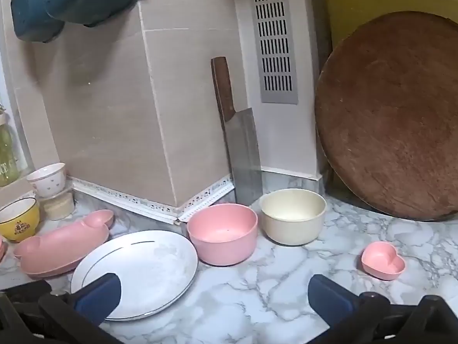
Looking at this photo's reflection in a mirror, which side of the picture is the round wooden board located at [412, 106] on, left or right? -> Left.
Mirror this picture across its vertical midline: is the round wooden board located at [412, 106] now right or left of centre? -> Left.
